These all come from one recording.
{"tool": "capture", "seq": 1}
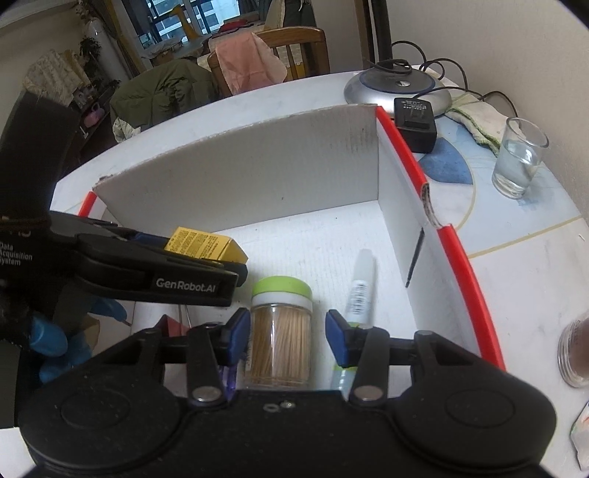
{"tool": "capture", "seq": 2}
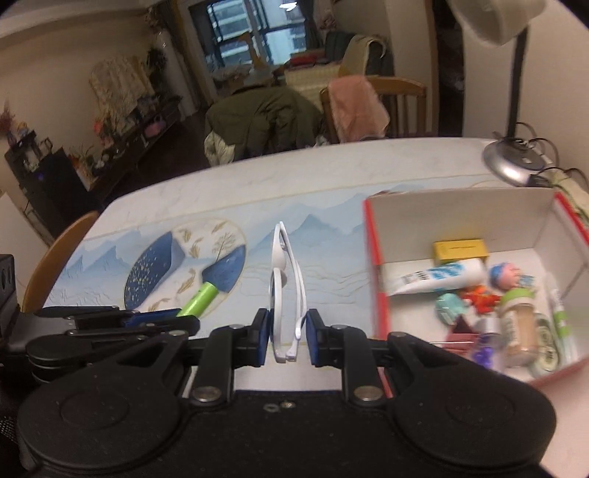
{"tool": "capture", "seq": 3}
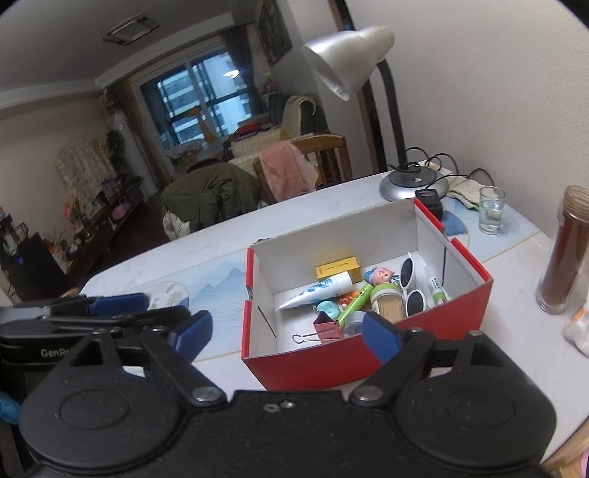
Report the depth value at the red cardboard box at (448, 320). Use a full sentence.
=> The camera's distance to the red cardboard box at (448, 320) comes out to 25.2 centimeters.
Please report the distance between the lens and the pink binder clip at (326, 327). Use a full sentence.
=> From where the picture was taken, the pink binder clip at (326, 327) is about 34.0 centimeters away.
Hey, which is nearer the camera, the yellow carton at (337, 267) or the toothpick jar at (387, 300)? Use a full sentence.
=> Between the yellow carton at (337, 267) and the toothpick jar at (387, 300), the one more in the foreground is the toothpick jar.
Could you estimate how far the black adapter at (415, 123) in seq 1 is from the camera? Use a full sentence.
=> The camera is separated from the black adapter at (415, 123) in seq 1 by 27.3 centimeters.
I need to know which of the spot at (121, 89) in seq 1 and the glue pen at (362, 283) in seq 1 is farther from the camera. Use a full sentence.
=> Of the two, the spot at (121, 89) in seq 1 and the glue pen at (362, 283) in seq 1, the farther is the spot at (121, 89) in seq 1.
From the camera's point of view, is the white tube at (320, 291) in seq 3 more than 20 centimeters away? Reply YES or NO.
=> YES
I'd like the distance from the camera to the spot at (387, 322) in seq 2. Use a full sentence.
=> The distance from the camera to the spot at (387, 322) in seq 2 is 18.1 centimeters.
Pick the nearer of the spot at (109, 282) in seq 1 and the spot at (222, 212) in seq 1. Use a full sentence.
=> Comparing the spot at (109, 282) in seq 1 and the spot at (222, 212) in seq 1, the smaller distance from the camera belongs to the spot at (109, 282) in seq 1.
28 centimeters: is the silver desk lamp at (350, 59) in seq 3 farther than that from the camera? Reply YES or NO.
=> YES
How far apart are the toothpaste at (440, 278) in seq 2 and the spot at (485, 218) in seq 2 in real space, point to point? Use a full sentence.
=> Going straight from the toothpaste at (440, 278) in seq 2 to the spot at (485, 218) in seq 2 covers 10.4 centimeters.
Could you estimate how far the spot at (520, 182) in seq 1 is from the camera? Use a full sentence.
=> The camera's distance to the spot at (520, 182) in seq 1 comes out to 21.1 centimeters.
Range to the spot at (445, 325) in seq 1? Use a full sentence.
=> The spot at (445, 325) in seq 1 is at a depth of 12.6 centimeters.
